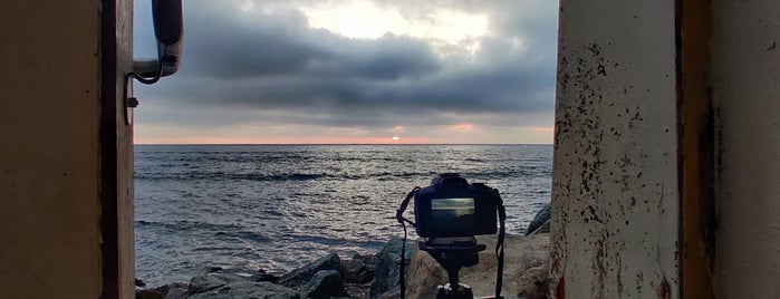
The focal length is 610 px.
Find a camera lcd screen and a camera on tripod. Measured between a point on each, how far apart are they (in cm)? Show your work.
Camera lcd screen: at (453, 214), depth ≈ 98.3 cm
Camera on tripod: at (455, 208), depth ≈ 98.4 cm
Gap across the image ≈ 1.1 cm
Depth gap = 98.4 - 98.3 = 0.1 cm
Total distance = √(gap across the image² + depth gap²) = √(1.1² + 0.1²) = 1.1 cm
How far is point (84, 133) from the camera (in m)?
0.772
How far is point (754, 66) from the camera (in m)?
0.766
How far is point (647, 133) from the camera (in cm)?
81.7
